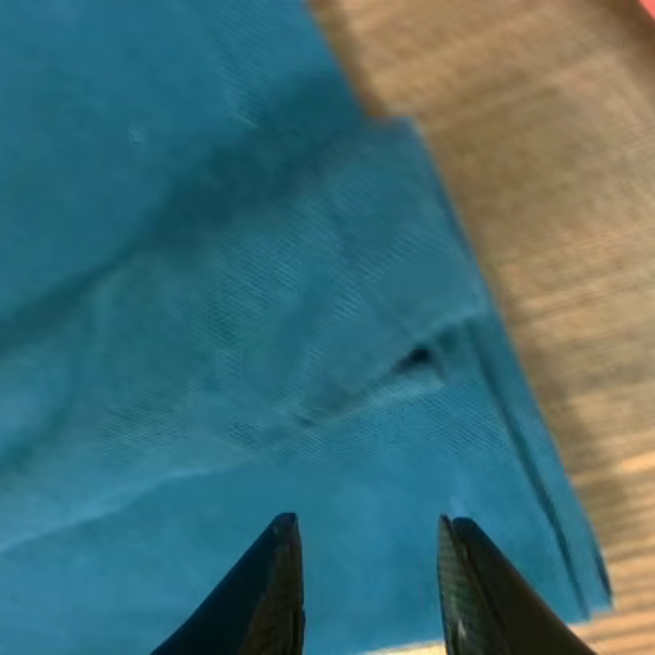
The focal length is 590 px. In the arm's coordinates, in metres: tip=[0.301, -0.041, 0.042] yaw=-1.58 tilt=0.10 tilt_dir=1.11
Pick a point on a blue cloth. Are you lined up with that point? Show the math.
Blue cloth: pixel (157, 344)
Spot straight below the gripper: (402, 399)
Error right in the image ≈ -0.057 m
Error up in the image ≈ 0.011 m
Image right, in the arm's axes = (cos(yaw), sin(yaw)) = (cos(-1.58), sin(-1.58)) = (-0.009, -1.000)
Image up, in the arm's axes = (-sin(yaw), cos(yaw)) = (1.000, -0.009)
Move = error right × image right + error up × image up = -0.057 × (-0.009, -1.000) + 0.011 × (1.000, -0.009) = (0.012, 0.057) m
Target = tip + move = (0.301, -0.041) + (0.012, 0.057) = (0.313, 0.016) m
Length of the move = √(0.012² + 0.057²) = 0.058 m
Lined up (within 0.02 m)? 0.058 ≥ 0.02, so no
